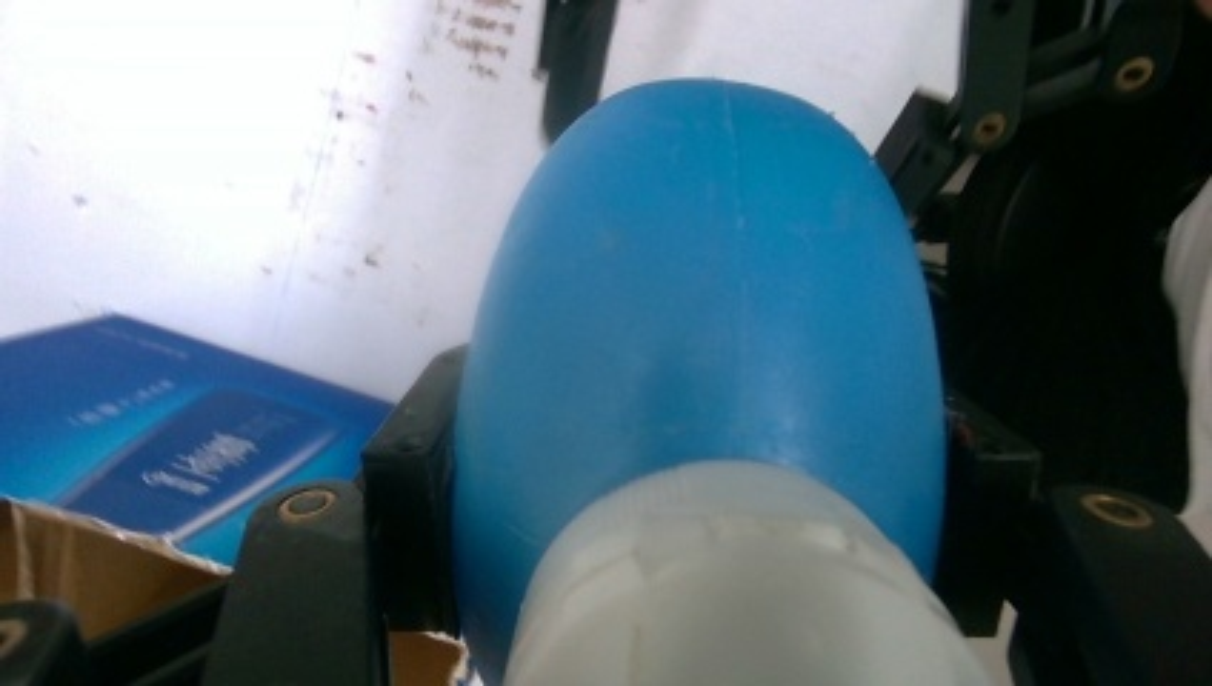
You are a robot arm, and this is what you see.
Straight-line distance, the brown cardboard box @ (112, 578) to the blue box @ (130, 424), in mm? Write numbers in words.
Sixty-five millimetres
